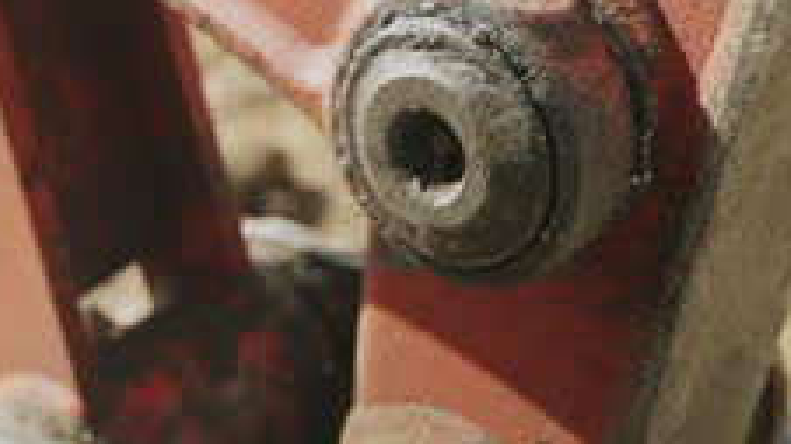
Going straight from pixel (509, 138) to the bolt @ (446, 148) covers 3 cm.
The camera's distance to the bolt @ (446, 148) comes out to 64 cm.
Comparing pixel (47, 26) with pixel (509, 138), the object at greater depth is pixel (47, 26).
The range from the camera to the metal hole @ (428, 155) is 65 cm.
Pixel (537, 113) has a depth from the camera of 62 cm.
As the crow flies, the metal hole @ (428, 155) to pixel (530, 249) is 4 cm.
